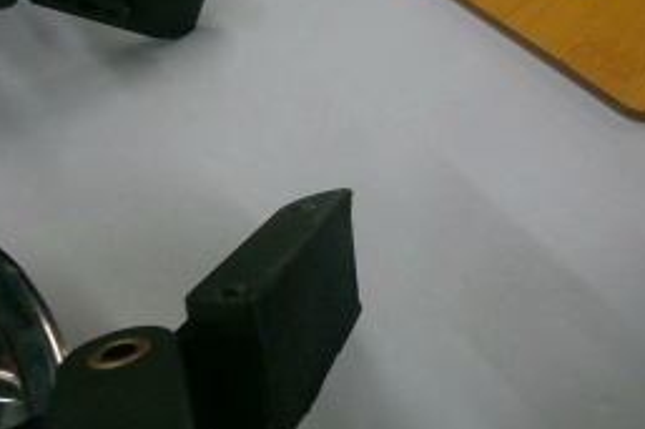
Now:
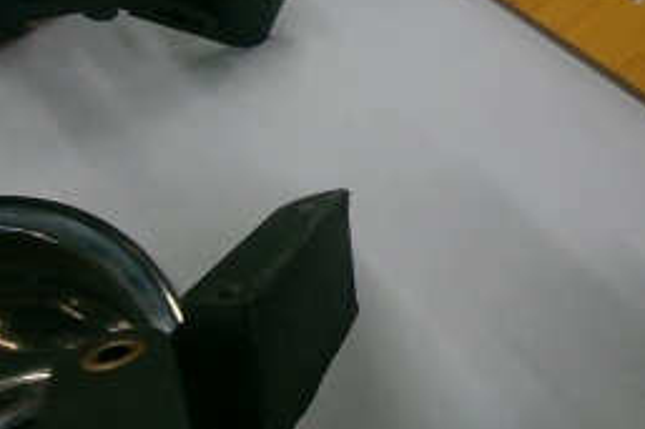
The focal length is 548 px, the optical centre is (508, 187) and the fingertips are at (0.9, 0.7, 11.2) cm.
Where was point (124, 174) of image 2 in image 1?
[33, 177]
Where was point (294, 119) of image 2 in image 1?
[221, 115]
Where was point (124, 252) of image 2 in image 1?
[3, 272]
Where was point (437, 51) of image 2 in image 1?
[375, 40]
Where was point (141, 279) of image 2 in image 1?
[22, 304]
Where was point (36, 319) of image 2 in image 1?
out of view
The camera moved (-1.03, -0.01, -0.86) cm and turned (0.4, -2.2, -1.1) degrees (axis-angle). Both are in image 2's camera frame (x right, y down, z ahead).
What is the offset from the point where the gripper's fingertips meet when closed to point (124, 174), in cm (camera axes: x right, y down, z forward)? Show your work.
Same point in image 1: (33, 177)
Lens distortion: small
Corrected for the turn = (33, 177) rotated by (-0.4, 2.2, 1.1) degrees = (69, 172)
Disparity in x = 69 - 124 = -55 px
Pixels from centre = 69 - 508 = -439 px
Depth = (focal length · move right - pixels from centre · move ahead) / disparity = (548 · (-1.03) - (-439) · (-0.86)) / (-55) = (-564.44 - 377.54) / (-55) = -941.98 / (-55) = 17.1 cm
Right of the camera = (x - centre x) · depth / focal length = (124 - 508) · 17.1 / 548 = -12.0 cm
Down from the camera = (y - centre y) · depth / focal length = (174 - 187) · 17.1 / 548 = -0.4 cm
Offset = (right, down, depth) - fingertips = (-12.0, -0.4, 17.1) - (0.9, 0.7, 11.2) = (-12.9, -1.1, 5.9) cm
If I closed now, would that point be between the fingertips? no
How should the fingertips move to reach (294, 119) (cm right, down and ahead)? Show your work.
Same point in image 1: (221, 115)
Lens distortion: small
Corrected for the turn = (221, 115) rotated by (-0.4, 2.2, 1.1) degrees = (249, 115)
Disparity in x = 249 - 294 = -45 px
Pixels from centre = 249 - 508 = -259 px
Depth = (focal length · move right - pixels from centre · move ahead) / disparity = (548 · (-1.03) - (-259) · (-0.86)) / (-45) = (-564.44 - 222.74) / (-45) = -787.18 / (-45) = 17.5 cm
Right of the camera = (x - centre x) · depth / focal length = (294 - 508) · 17.5 / 548 = -6.8 cm
Down from the camera = (y - centre y) · depth / focal length = (119 - 187) · 17.5 / 548 = -2.2 cm
Offset = (right, down, depth) - fingertips = (-6.8, -2.2, 17.5) - (0.9, 0.7, 11.2) = (-7.7, -2.9, 6.3) cm
If I closed now, would that point be between the fingertips? no
